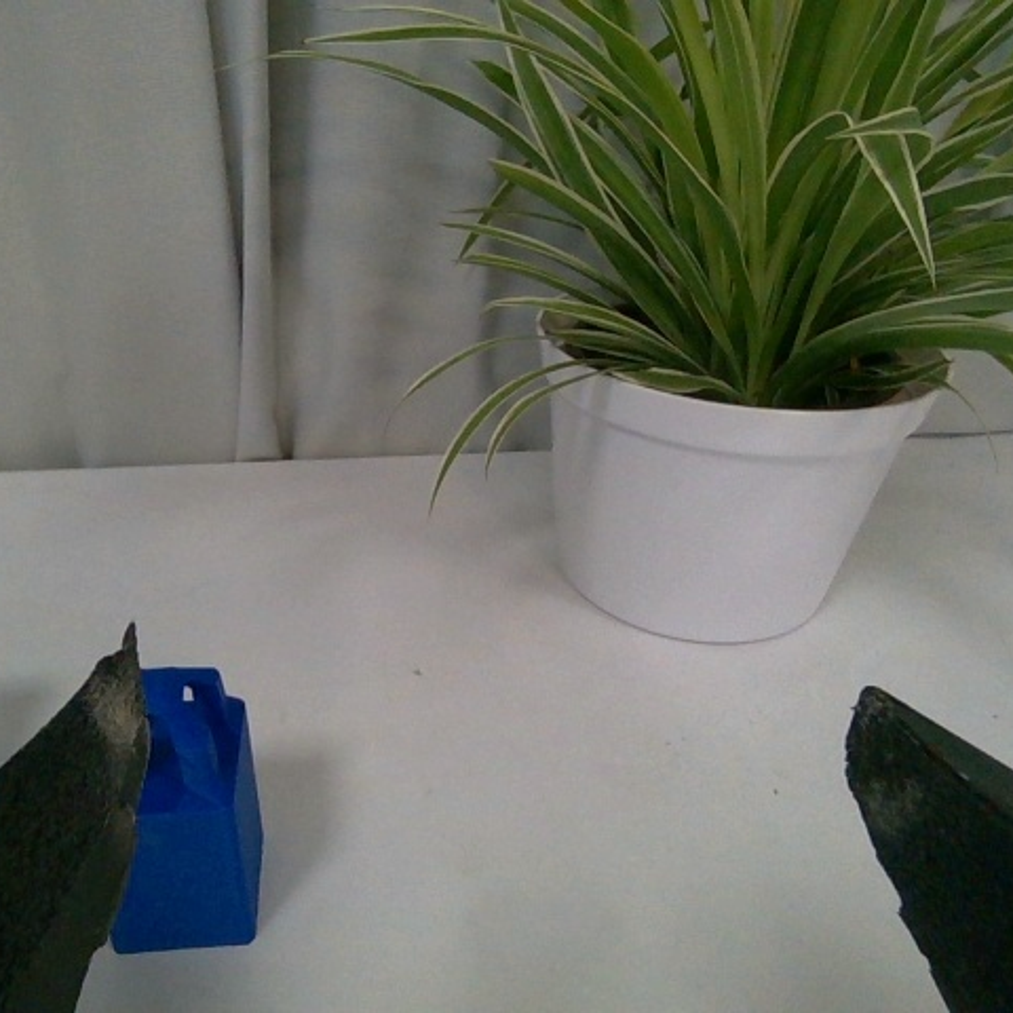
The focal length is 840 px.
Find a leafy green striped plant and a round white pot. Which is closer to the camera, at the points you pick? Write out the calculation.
Leafy green striped plant: at (750, 190), depth ≈ 31.7 cm
Round white pot: at (716, 507), depth ≈ 35.8 cm
Depths: 31.7 < 35.8
Closer to the camera: leafy green striped plant
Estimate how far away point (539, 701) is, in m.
0.373
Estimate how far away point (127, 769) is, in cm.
9.0
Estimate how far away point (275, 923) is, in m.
0.278
